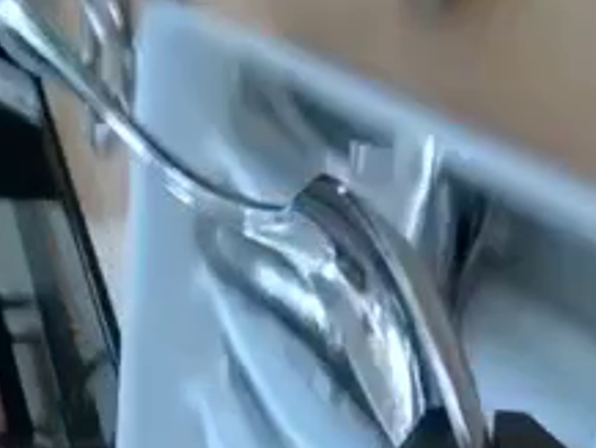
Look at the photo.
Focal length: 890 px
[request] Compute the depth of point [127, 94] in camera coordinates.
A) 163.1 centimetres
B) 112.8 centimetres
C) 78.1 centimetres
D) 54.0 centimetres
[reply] D
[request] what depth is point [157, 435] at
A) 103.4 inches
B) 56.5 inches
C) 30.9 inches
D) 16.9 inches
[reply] D
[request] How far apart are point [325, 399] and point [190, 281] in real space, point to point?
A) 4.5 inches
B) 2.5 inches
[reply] A
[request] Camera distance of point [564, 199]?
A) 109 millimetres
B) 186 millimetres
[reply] B
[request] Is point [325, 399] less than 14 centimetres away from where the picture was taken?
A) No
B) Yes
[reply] A
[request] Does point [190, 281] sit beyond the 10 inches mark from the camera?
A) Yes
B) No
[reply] A
